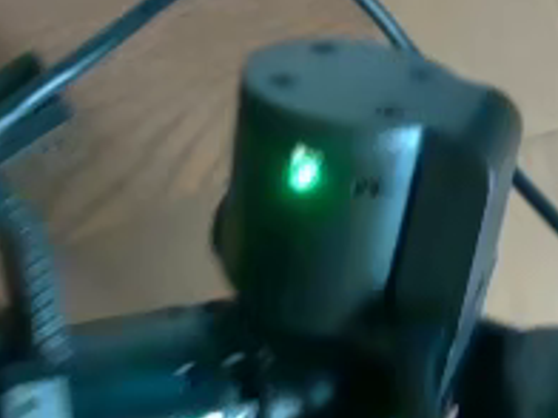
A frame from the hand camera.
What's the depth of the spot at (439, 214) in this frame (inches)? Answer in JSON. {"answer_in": 8.6}
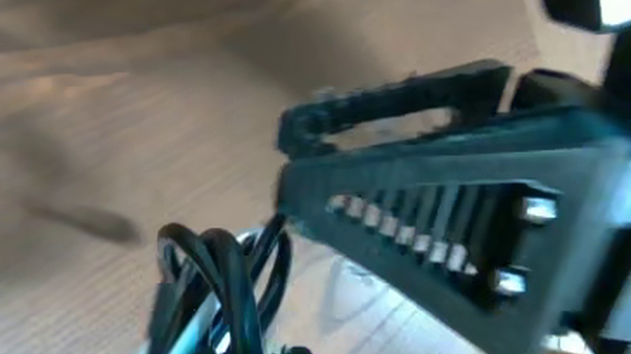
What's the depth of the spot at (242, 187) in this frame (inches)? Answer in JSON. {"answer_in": 14.5}
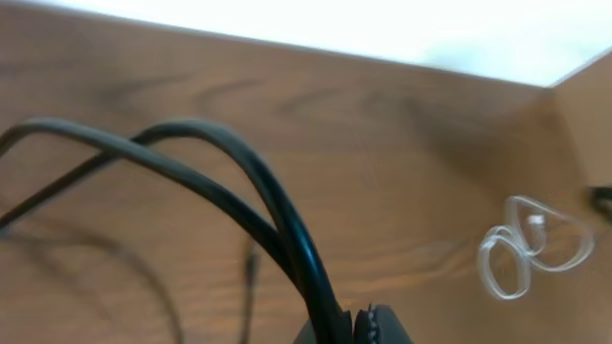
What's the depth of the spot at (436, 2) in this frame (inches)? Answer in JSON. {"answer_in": 22.7}
